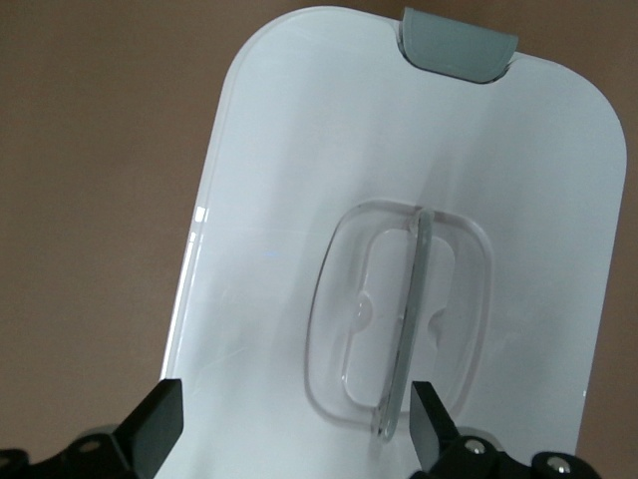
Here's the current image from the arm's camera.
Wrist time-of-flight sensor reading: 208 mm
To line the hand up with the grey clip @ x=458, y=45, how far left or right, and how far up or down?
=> 3.5 inches right; 6.8 inches up
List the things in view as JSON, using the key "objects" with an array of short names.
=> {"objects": ["white lid", "handle", "grey clip", "black gripper fingers", "brown surface"]}
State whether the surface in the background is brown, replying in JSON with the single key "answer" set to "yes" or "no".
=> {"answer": "yes"}
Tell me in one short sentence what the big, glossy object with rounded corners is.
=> It looks like the white lid of a storage container.
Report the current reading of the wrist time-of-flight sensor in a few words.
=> It reads 208 mm.
